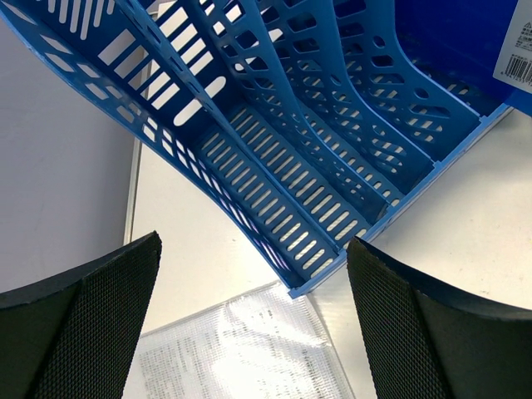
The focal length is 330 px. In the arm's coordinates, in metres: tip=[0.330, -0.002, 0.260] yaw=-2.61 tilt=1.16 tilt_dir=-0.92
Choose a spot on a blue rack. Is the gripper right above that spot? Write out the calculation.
Blue rack: at (228, 70)
Where the gripper would land: (313, 271)
Error right in the picture ≈ -0.084 m
Error up in the picture ≈ 0.227 m
Picture right, in the arm's axes = (cos(yaw), sin(yaw)) = (cos(-2.61), sin(-2.61)) = (-0.862, -0.507)
Picture up, in the arm's axes = (-sin(yaw), cos(yaw)) = (0.507, -0.862)
Move = error right · picture right + error up · picture up = -0.084 · (-0.862, -0.507) + 0.227 · (0.507, -0.862) = (0.187, -0.153) m
Goal = tip + move = (0.330, -0.002) + (0.187, -0.153) = (0.517, -0.155) m
Length of the move = √(0.187² + (-0.153)²) = 0.242 m
Lined up (within 0.02 m)? 0.242 ≥ 0.02, so no
